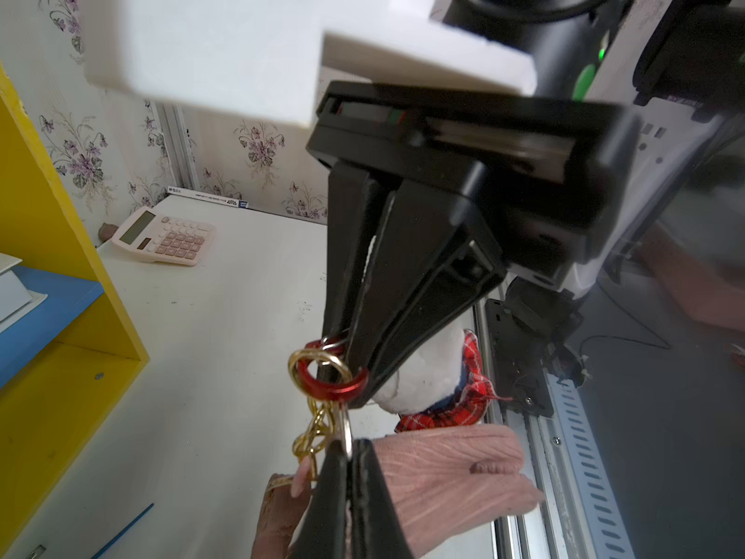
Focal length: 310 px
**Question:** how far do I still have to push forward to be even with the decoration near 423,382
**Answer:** 37 mm

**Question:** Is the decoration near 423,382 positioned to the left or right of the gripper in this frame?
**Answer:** Right

